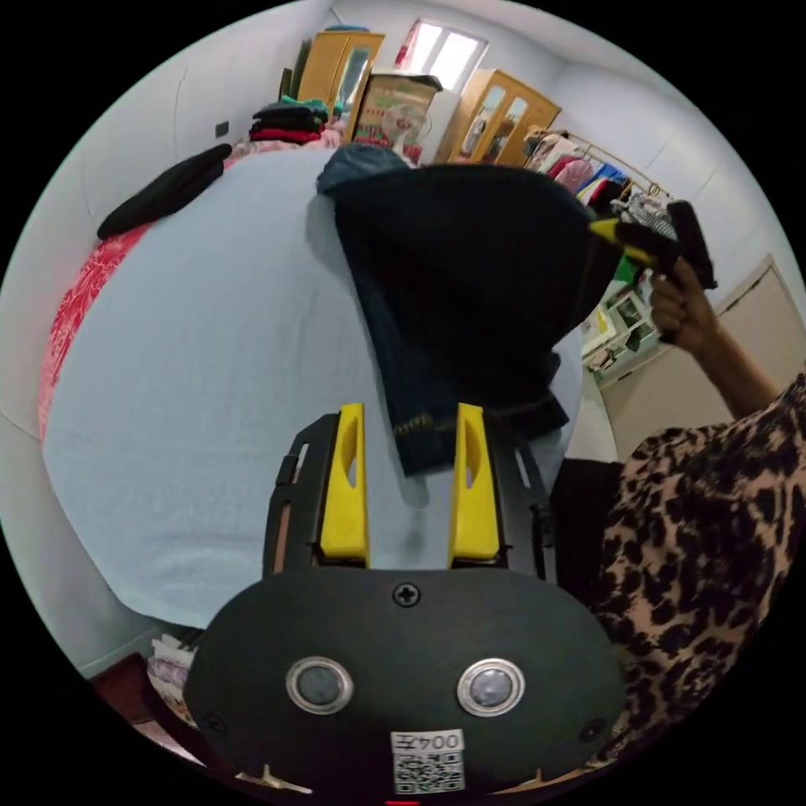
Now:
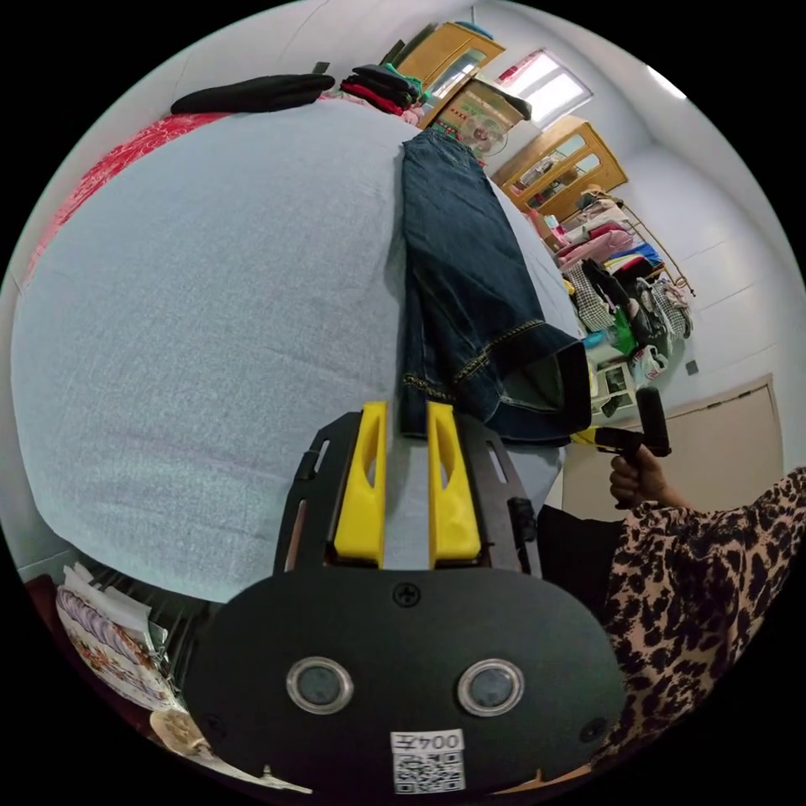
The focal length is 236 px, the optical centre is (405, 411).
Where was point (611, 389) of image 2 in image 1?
[628, 323]
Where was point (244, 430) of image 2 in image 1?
[223, 479]
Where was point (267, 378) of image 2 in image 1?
[230, 434]
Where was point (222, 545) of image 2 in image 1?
[226, 568]
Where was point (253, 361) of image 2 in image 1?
[218, 425]
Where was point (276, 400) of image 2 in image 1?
[240, 449]
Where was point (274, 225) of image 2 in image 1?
[209, 307]
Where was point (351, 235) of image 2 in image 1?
[274, 286]
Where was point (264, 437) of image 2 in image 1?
[237, 481]
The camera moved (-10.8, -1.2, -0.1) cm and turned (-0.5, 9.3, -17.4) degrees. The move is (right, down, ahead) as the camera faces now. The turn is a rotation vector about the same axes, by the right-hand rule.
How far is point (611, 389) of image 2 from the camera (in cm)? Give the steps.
Match in image 1: (628, 323)
Lens distortion: too large to triangulate
Estimated depth ~ 193.9 cm
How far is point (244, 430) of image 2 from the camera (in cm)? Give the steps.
Match in image 1: (223, 479)
Lens distortion: too large to triangulate
Estimated depth ~ 17.3 cm
